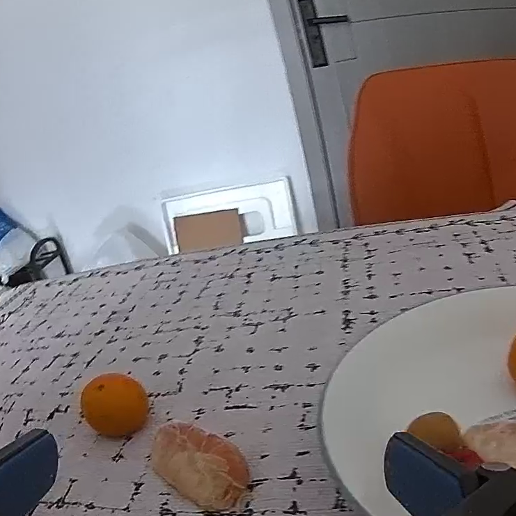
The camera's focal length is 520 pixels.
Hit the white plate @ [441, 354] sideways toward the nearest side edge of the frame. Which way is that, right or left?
right

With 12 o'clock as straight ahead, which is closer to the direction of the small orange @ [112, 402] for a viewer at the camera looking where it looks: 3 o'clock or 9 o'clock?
9 o'clock

